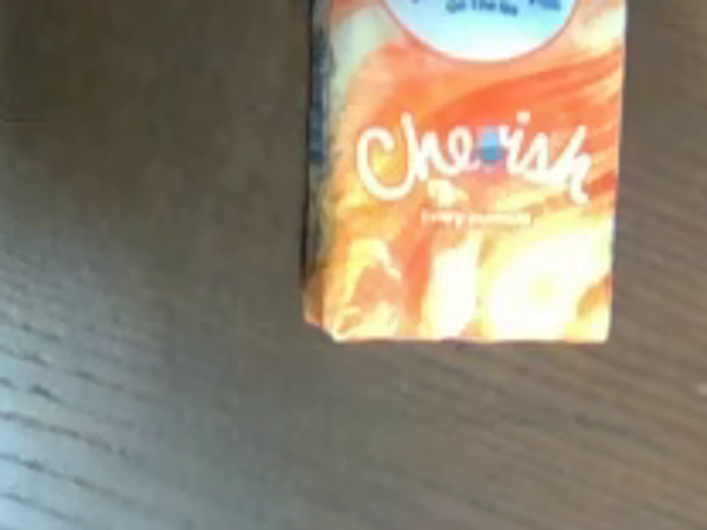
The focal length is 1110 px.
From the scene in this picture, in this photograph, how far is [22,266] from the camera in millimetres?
204

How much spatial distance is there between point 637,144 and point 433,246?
0.062 meters

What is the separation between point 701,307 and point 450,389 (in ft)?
0.184

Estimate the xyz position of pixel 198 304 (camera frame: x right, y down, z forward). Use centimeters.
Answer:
(-3.0, 0.7, 21.3)

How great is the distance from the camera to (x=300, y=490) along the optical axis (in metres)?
0.222

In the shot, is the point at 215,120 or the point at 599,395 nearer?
the point at 215,120

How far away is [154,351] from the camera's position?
21.2 centimetres

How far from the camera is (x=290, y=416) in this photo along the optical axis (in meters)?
0.220

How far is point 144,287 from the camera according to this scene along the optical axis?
0.688ft

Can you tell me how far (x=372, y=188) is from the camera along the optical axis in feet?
0.616

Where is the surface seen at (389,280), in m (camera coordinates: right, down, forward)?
(0.006, 0.002, 0.190)

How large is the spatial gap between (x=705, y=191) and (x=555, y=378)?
5.0cm

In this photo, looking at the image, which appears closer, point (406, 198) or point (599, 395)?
point (406, 198)

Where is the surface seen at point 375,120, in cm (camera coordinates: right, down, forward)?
(0.3, -2.5, 18.7)

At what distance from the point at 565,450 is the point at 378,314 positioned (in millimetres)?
65

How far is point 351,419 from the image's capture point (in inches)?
8.77

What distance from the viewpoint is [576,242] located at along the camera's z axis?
0.648ft

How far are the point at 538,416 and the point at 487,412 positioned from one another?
0.036 feet

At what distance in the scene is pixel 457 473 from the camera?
23.0 centimetres

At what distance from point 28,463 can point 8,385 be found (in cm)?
1.6
